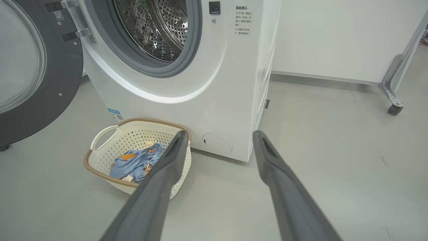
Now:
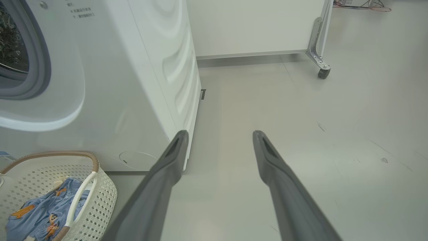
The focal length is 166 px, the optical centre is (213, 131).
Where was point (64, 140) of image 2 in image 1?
[171, 113]
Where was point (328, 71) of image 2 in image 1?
[400, 108]
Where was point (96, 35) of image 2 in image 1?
[241, 47]
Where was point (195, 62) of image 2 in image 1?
[269, 75]
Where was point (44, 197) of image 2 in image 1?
[141, 151]
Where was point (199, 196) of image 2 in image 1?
[255, 186]
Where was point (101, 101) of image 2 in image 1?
[217, 91]
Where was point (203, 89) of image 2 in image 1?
[267, 100]
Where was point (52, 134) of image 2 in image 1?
[166, 106]
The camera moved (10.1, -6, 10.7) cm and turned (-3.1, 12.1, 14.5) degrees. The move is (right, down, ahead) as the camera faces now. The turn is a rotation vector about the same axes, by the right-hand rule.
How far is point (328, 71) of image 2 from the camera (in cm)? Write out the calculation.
Match in image 1: (400, 108)
Lens distortion: too large to triangulate
Depth ≈ 78.7 cm
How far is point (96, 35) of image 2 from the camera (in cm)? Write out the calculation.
Match in image 1: (241, 47)
Lens distortion: small
Without the rotation = (241, 47) rotated by (3.1, -12.1, -14.5) degrees = (183, 35)
Shift in x = 183 − 96 = 87 px
Pixels from centre = 183 − 213 = -30 px
Depth = (focal length × move right − pixels from centre × move ahead) ÷ shift = (166 × 10.1 − (-30) × 10.7) ÷ 87 = (1676.6 − (-321)) ÷ 87 = 1997.6 ÷ 87 = 23.0 cm
